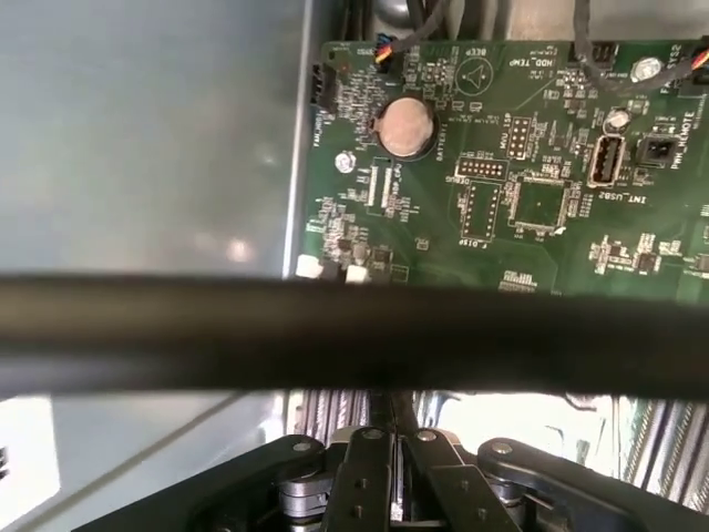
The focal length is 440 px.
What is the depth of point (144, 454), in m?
0.13
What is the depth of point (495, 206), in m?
0.15
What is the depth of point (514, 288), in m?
0.15
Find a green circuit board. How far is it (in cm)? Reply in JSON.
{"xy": [515, 205], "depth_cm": 14.8}
